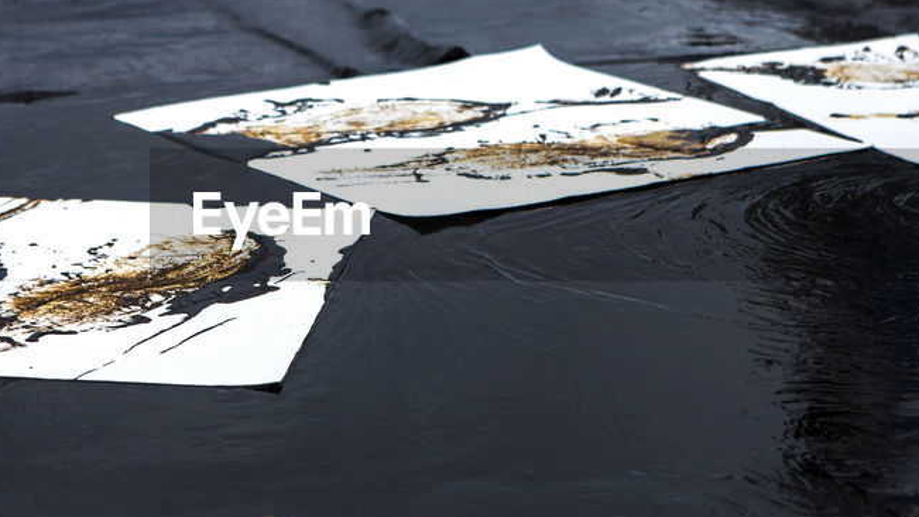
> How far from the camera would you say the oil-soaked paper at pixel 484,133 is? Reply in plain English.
Roughly 1.50 m from the viewpoint.
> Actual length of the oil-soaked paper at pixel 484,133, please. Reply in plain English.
I'd say 0.52 m.
